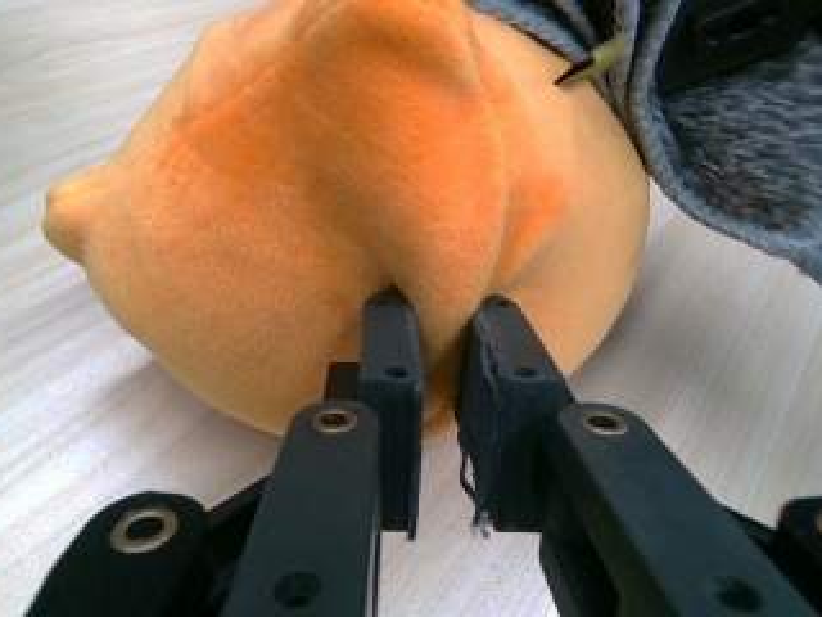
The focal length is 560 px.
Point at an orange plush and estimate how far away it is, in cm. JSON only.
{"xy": [363, 155], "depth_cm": 9.0}
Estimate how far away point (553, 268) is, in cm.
11.3
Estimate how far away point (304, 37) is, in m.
0.09
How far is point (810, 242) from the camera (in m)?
0.11
